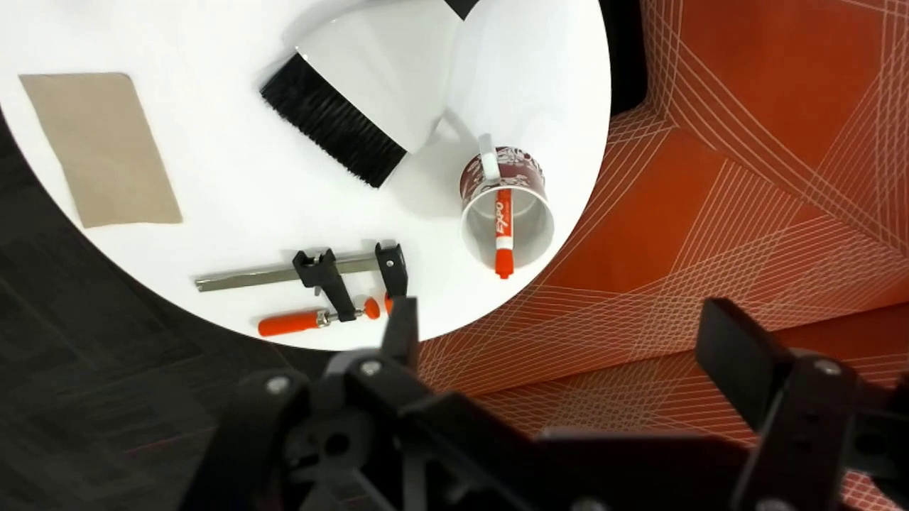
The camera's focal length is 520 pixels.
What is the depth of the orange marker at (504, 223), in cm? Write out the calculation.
Physical size ≈ 7.7 cm
Opposite edges: (504, 189), (504, 278)
Apparent size = 278 - 189 = 89 px
Distance from the camera = focal length × physical size / apparent size = 520 × 7.7 / 89 = 45.0 cm
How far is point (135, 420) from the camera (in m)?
1.88
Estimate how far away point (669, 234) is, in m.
0.95
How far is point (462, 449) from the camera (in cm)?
8.3
